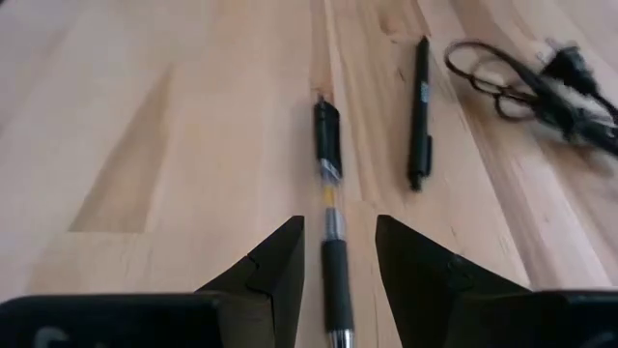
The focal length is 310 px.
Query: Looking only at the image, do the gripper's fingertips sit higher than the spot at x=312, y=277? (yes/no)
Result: Yes.
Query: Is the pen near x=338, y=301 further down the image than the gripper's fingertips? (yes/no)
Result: Yes.
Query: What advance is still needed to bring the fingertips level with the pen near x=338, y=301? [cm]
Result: 0.6 centimeters more.
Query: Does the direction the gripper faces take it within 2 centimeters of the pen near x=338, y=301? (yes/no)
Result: No.
